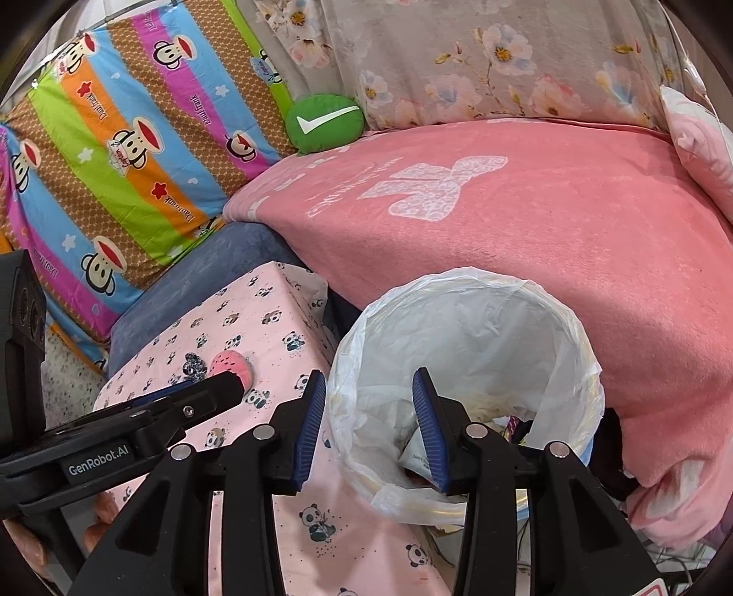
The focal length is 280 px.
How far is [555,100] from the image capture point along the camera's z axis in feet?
1.667

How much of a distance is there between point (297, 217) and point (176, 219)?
66.3 cm

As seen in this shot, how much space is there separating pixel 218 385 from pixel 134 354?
75.3 centimetres

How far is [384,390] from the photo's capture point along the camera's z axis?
332 mm

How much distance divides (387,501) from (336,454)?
0.065 m

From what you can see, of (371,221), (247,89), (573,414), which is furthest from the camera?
(247,89)

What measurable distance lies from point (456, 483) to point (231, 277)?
83.2 centimetres

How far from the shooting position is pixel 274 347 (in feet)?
1.194

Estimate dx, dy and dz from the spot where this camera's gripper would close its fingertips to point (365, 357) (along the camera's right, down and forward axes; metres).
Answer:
(-0.004, 0.016, 0.170)

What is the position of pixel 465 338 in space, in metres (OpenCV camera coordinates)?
(0.128, 0.039, 0.360)

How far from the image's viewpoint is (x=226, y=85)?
78.6 centimetres

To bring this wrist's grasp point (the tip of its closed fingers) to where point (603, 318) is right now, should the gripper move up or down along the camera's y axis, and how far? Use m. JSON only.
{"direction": "up", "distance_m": 0.026}

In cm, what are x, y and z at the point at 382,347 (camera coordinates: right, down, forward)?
(1.6, 4.5, 32.7)

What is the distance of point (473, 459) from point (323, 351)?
1.098 ft

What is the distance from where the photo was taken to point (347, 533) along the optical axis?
0.172m

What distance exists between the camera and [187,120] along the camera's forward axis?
0.729 meters

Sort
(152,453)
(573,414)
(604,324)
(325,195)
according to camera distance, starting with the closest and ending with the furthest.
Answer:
1. (152,453)
2. (573,414)
3. (604,324)
4. (325,195)

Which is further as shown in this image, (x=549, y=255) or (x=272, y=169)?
(x=272, y=169)

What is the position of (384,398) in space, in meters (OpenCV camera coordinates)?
(0.019, 0.108, 0.330)

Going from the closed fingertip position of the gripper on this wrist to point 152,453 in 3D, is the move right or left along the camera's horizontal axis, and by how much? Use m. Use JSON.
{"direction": "left", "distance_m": 0.074}

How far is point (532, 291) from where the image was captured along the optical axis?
26.1cm

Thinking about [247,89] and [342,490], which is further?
[247,89]

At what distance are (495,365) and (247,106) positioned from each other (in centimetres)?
128.6

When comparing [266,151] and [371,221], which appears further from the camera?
[266,151]

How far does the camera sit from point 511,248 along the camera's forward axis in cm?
28.4

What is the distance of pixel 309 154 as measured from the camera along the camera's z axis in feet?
3.695

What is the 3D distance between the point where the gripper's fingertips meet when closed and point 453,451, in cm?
6.1
